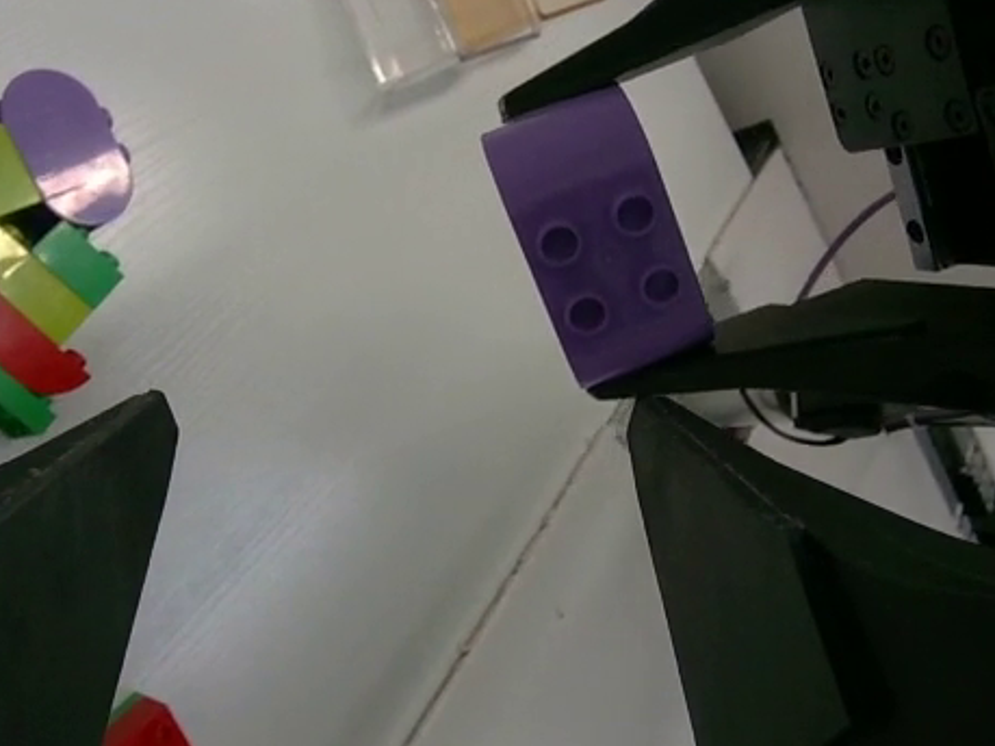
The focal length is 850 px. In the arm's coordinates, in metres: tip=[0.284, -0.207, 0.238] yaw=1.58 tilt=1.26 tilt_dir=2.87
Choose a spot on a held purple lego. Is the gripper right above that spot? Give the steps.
Held purple lego: at (597, 230)
Where the gripper would land: (19, 493)
Error right in the picture: about 0.039 m
Error up in the picture: about 0.040 m
Picture right, in the arm's axes = (cos(yaw), sin(yaw)) = (cos(1.58), sin(1.58)) = (-0.009, 1.000)
Picture up, in the arm's axes = (-sin(yaw), cos(yaw)) = (-1.000, -0.009)
Move = error right * picture right + error up * picture up = 0.039 * (-0.009, 1.000) + 0.040 * (-1.000, -0.009) = (-0.040, 0.039) m
Goal = tip + move = (0.284, -0.207) + (-0.040, 0.039) = (0.244, -0.168) m
Distance to move = sqrt((-0.040)^2 + 0.039^2) = 0.056 m
Lined up (within 0.02 m)? 0.056 >= 0.02, so no
